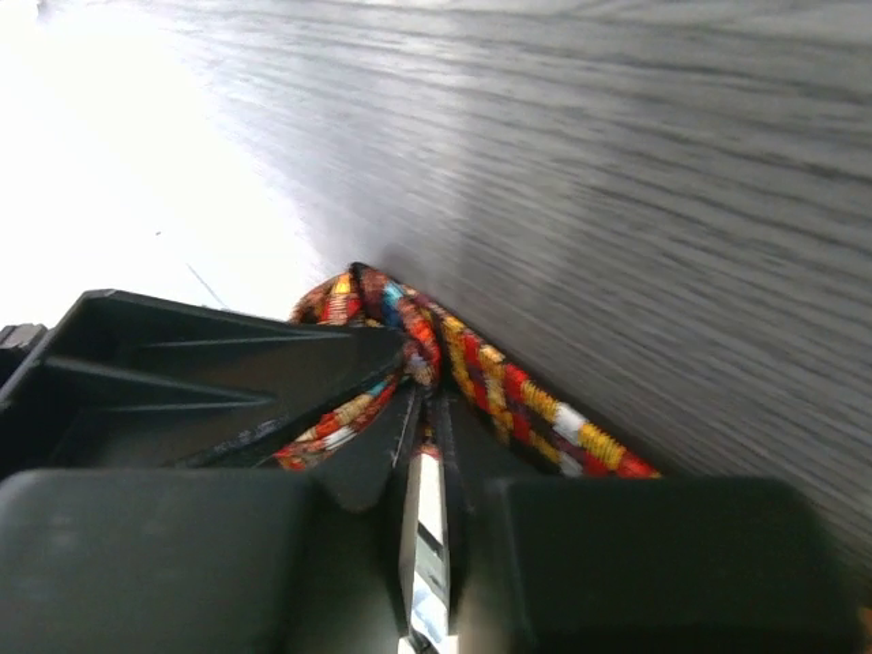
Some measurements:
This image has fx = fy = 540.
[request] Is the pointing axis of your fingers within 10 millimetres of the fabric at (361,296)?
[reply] No.
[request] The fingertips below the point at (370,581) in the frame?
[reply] No.
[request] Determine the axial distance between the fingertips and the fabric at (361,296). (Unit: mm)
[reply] About 20 millimetres.
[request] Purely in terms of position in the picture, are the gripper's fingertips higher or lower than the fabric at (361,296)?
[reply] Lower.
